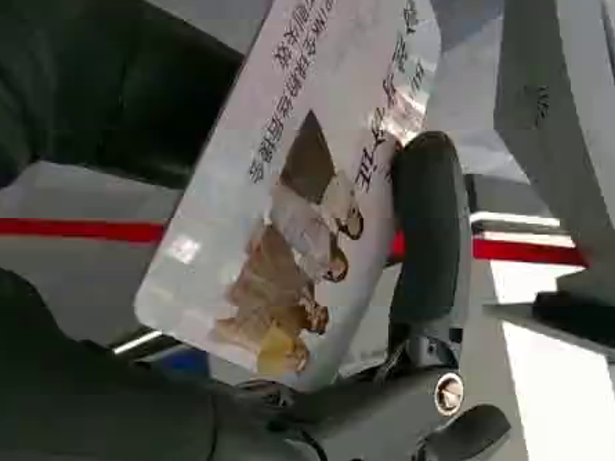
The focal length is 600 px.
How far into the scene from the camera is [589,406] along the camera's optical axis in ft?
9.649

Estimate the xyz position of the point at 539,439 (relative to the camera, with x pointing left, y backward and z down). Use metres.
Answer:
(-1.063, -2.573, 0.965)

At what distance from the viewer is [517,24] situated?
119.5 centimetres

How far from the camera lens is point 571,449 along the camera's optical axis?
2707 mm

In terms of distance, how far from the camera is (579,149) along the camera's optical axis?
1070mm

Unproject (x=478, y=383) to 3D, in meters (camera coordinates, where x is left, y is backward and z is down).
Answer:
(-0.831, -2.787, 0.743)

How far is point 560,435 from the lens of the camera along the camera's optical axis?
2687mm

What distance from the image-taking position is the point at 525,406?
8.490 ft

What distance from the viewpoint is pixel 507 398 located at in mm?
2634

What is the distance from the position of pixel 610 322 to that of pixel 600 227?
0.587ft

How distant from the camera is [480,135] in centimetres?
258.8

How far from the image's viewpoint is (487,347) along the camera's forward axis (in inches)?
108.55

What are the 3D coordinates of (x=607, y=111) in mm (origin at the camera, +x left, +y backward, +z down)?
(-615, -1164, -249)
